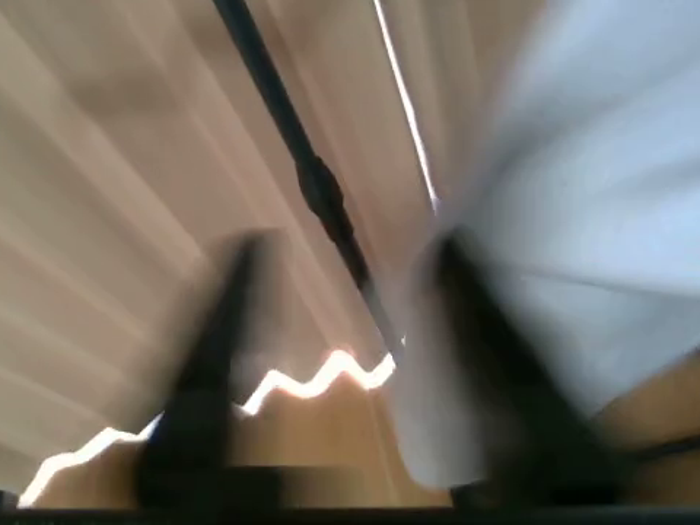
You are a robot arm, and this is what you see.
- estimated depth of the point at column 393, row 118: 24.4 in.
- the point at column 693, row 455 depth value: 35.3 in.
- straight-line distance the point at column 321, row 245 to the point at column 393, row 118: 9.3 in.
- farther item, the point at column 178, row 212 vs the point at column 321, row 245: The point at column 321, row 245.
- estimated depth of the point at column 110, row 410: 37.5 in.
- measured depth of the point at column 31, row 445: 37.8 in.
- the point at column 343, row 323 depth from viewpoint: 36.6 in.
